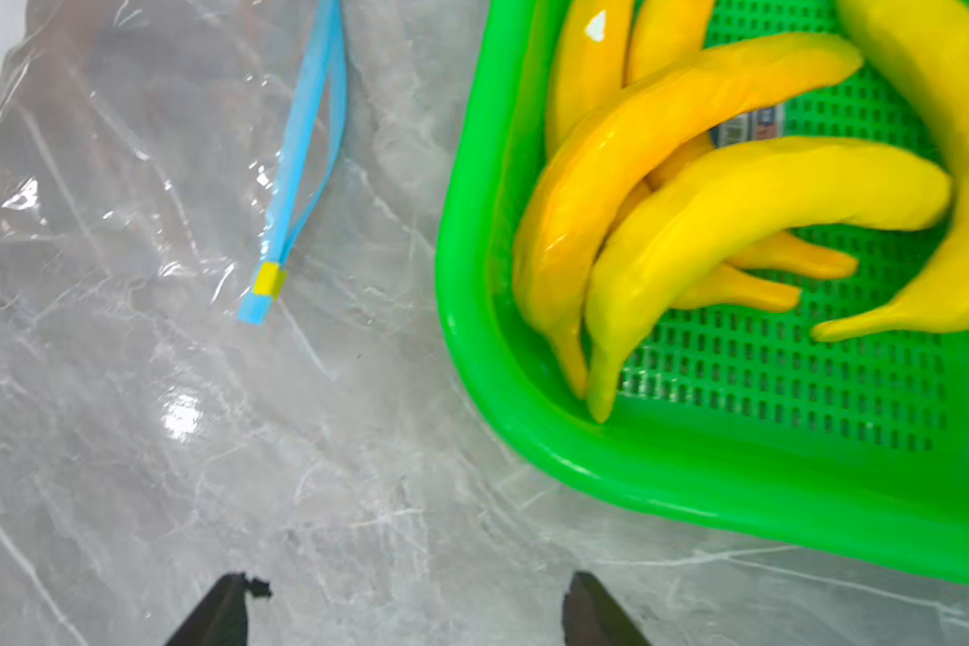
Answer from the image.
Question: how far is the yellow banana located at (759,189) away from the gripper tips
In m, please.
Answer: approximately 0.185 meters

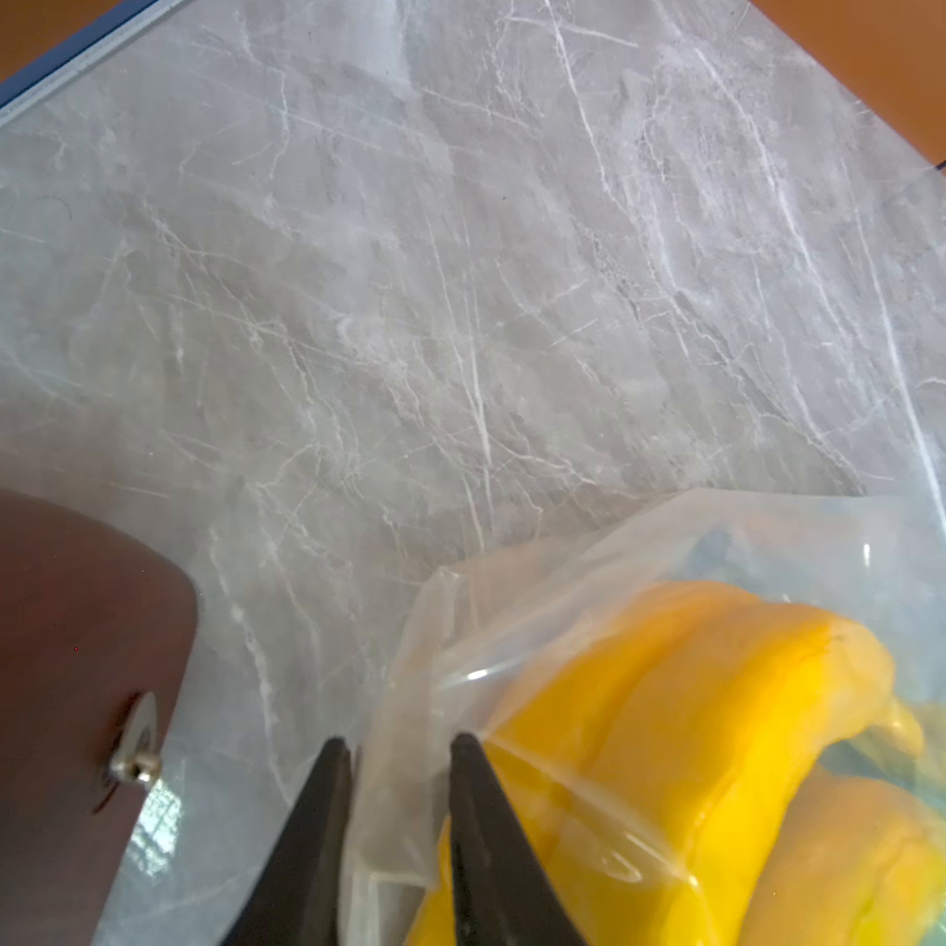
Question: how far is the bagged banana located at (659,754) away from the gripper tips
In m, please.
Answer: approximately 0.054 meters

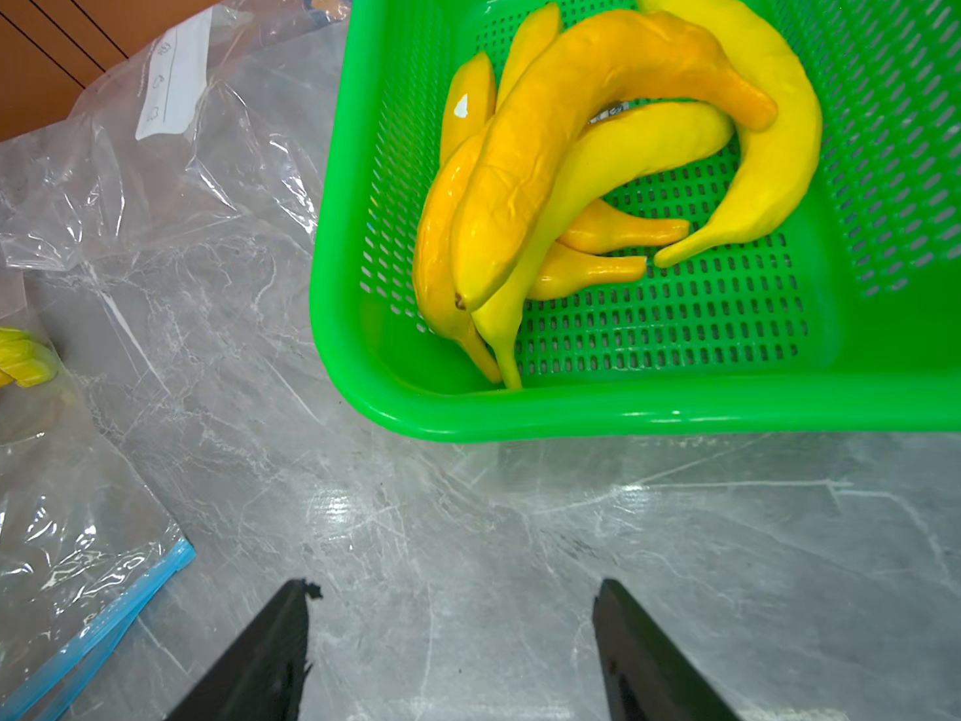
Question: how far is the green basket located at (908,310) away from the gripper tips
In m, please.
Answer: approximately 0.214 meters

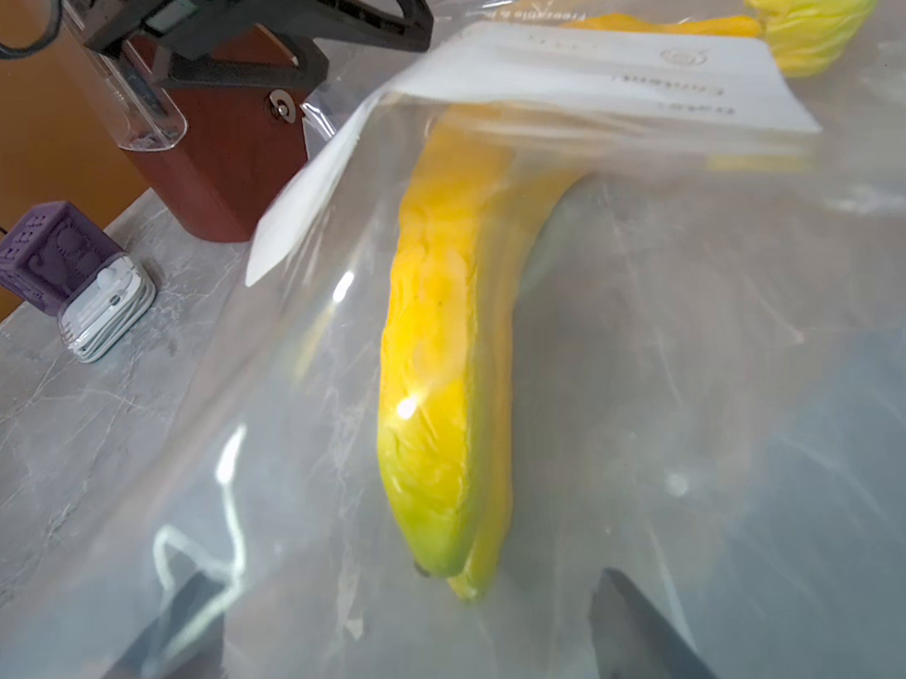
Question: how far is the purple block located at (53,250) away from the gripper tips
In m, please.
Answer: approximately 0.371 meters

